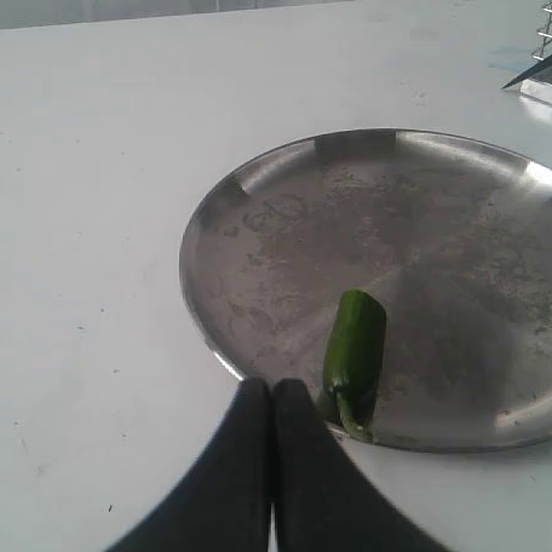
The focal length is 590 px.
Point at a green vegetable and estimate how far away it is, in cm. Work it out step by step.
Location: (355, 348)
Edge pixels: (324, 360), (381, 368)
Apparent size = √((381 − 324)² + (368 − 360)²) = 58 px
True size ≈ 2.5 cm
Distance = focal length × true size / apparent size = 590 × 2.5 / 58 = 25.4 cm
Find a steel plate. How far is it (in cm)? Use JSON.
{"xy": [511, 283], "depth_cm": 32.7}
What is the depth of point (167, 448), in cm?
25.6
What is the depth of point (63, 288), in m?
0.333
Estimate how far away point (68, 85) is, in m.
0.542
